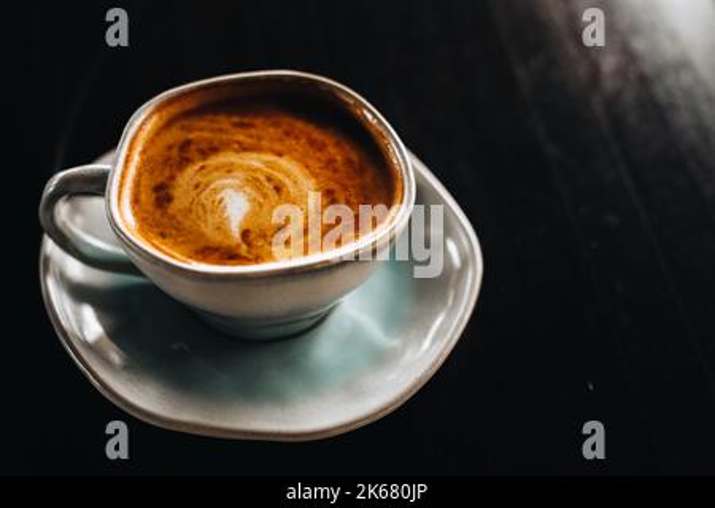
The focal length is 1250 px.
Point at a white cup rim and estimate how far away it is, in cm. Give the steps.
Pixel: (267, 267)
Edge pixels: (108, 194), (413, 181)
Size in the image = √((413 - 108)² + (194 - 181)²) = 305 px
True size ≈ 9.5 cm
Depth = focal length · true size / size in the image = 1250 · 9.5 / 305 = 38.9 cm
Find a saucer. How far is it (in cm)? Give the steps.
Pixel: (262, 373)
Edge pixels: (65, 348), (463, 329)
Size in the image = √((463 - 65)² + (348 - 329)²) = 398 px
True size ≈ 13.1 cm
Depth = focal length · true size / size in the image = 1250 · 13.1 / 398 = 41.1 cm
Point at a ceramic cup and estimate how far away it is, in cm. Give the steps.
Pixel: (234, 284)
Edge pixels: (46, 230), (409, 218)
Size in the image = √((409 - 46)² + (230 - 218)²) = 363 px
True size ≈ 11.4 cm
Depth = focal length · true size / size in the image = 1250 · 11.4 / 363 = 39.3 cm
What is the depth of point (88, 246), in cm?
41.8
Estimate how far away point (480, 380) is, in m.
0.428
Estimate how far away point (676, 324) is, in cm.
44.7
